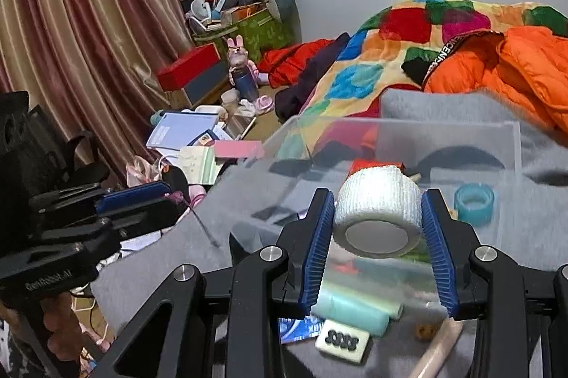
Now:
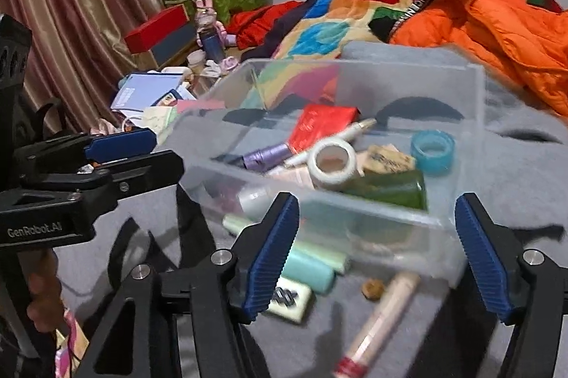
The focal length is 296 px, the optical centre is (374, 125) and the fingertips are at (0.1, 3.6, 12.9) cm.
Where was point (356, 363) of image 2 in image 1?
out of view
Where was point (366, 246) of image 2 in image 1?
[416, 294]
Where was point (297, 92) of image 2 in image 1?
[338, 139]
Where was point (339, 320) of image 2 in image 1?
[395, 359]
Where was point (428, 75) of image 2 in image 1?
[466, 127]
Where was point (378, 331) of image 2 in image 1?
[429, 367]
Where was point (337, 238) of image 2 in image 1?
[390, 288]
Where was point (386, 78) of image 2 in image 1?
[426, 130]
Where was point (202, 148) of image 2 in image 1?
[253, 200]
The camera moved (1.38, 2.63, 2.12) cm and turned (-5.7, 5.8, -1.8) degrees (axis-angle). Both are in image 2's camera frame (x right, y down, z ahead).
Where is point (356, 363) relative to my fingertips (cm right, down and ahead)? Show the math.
Same point in image 1: out of view, so can't triangulate
Estimated depth ≈ 12.2 cm
Right of the camera ≈ -1.0 cm
Down from the camera ≈ 12.9 cm
From the fingertips = (right, down, depth) - fingertips = (-1.0, 12.9, 12.2) - (0.1, 3.6, 12.9) = (-1.1, 9.3, -0.7) cm
Between the fingers? no
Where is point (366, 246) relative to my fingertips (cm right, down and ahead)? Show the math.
Same point in image 1: (416, 294)
Lens distortion: too large to triangulate
Estimated depth ≈ 16.7 cm
Right of the camera ≈ -0.5 cm
Down from the camera ≈ 7.2 cm
From the fingertips = (right, down, depth) - fingertips = (-0.5, 7.2, 16.7) - (0.1, 3.6, 12.9) = (-0.6, 3.6, 3.8) cm
Between the fingers? no
